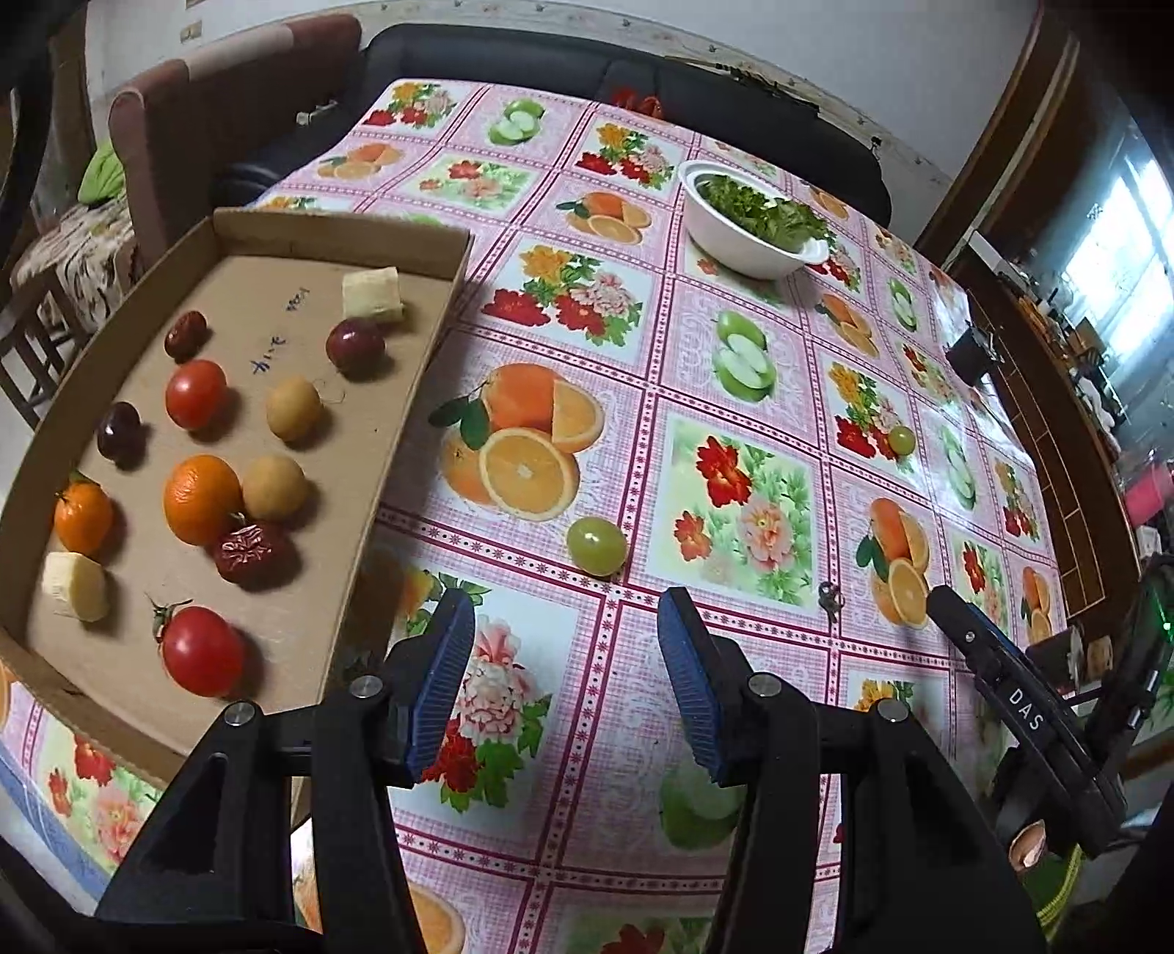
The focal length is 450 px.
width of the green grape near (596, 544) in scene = 2.6 cm.
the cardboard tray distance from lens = 22.6 cm.
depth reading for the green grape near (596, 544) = 17.6 cm.
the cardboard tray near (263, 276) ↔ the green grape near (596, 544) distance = 26.8 cm.
